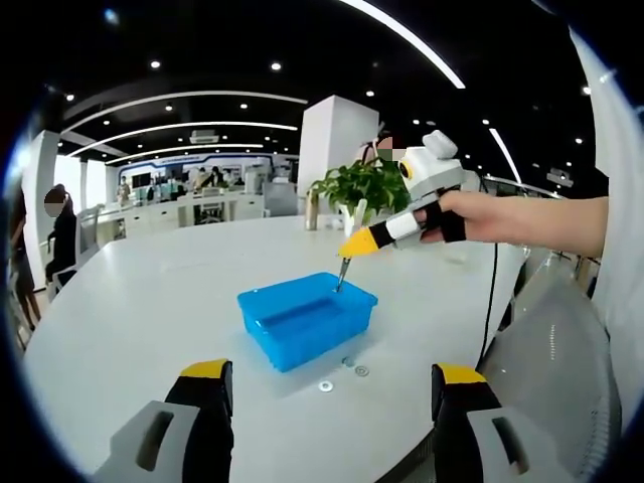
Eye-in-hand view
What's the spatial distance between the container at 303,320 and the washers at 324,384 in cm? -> 12.3 centimetres
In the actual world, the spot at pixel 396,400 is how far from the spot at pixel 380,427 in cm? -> About 4.1 centimetres, straight-line.
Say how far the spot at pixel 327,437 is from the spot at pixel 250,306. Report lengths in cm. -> Roughly 20.6 centimetres in a straight line.
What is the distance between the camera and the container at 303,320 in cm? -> About 32.1 centimetres.
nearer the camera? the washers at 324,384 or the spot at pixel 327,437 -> Closer: the spot at pixel 327,437
